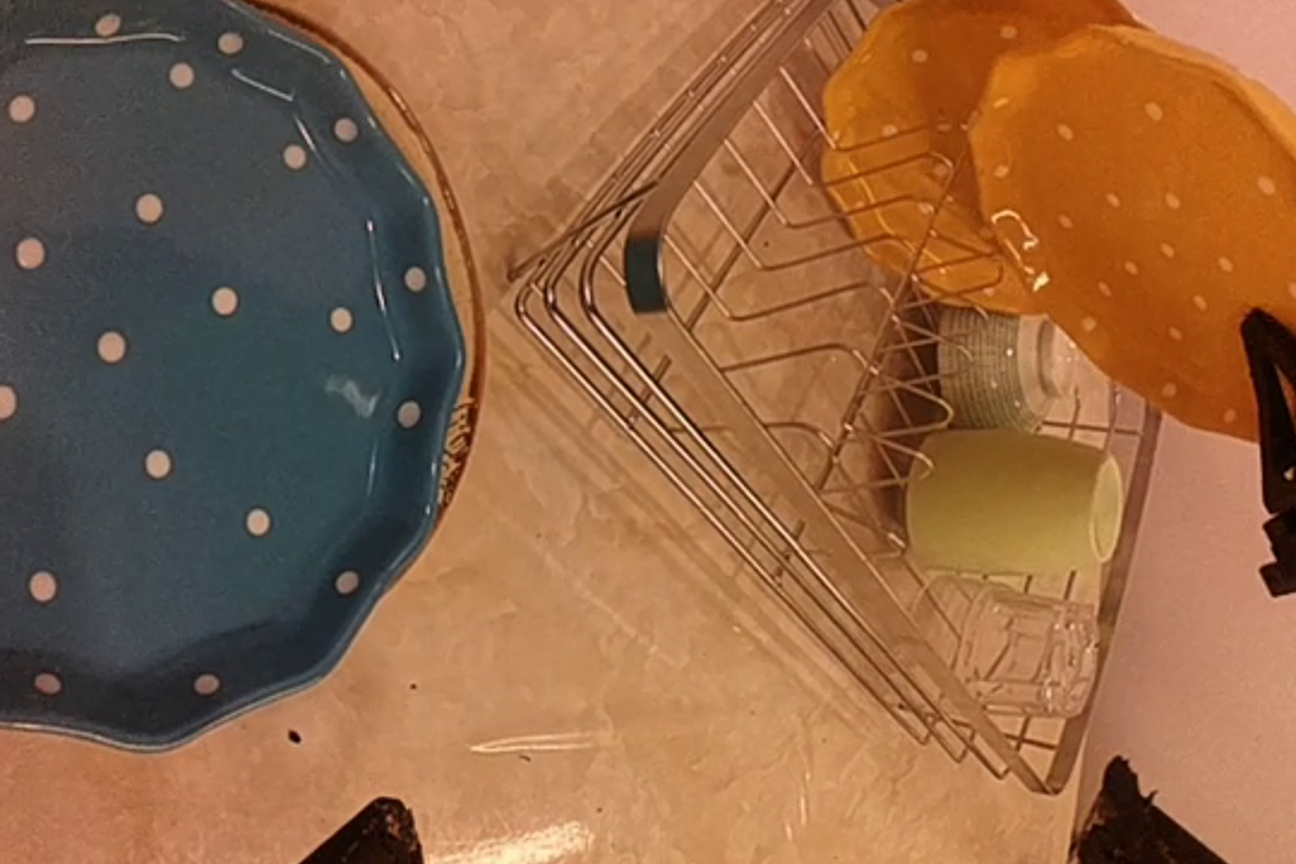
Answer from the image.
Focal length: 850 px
Which way across the photo must the blue plate at pixel (217, 349) be dragged so that it reaches the pale green mug? Answer right or left. right
To get the blue plate at pixel (217, 349) over to the pale green mug, would it have to move closer to the camera or farther from the camera? farther
Image question: is the pale green mug up or down from the blue plate at pixel (217, 349)? down
Is the pale green mug over 30 millimeters wide? yes
